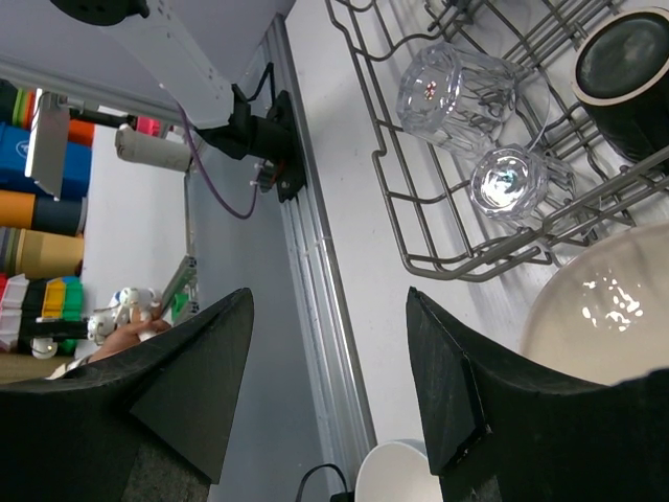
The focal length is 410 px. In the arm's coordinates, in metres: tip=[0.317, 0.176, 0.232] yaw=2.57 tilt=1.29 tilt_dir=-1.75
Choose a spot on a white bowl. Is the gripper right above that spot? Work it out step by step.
White bowl: at (393, 475)
Going straight down, the gripper lands at: (590, 318)
Offset right in the picture: about -0.164 m
Offset up in the picture: about -0.130 m
Picture right, in the arm's axes = (cos(yaw), sin(yaw)) = (cos(2.57), sin(2.57)) = (-0.841, 0.541)
Picture up, in the arm's axes = (-sin(yaw), cos(yaw)) = (-0.541, -0.841)
Move = offset right * picture right + offset up * picture up = -0.164 * (-0.841, 0.541) + (-0.130) * (-0.541, -0.841) = (0.208, 0.021) m
Goal = tip + move = (0.317, 0.176) + (0.208, 0.021) = (0.525, 0.197) m
Distance to move = sqrt(0.208^2 + 0.021^2) = 0.209 m
Lined up (within 0.02 m)? 0.209 >= 0.02, so no
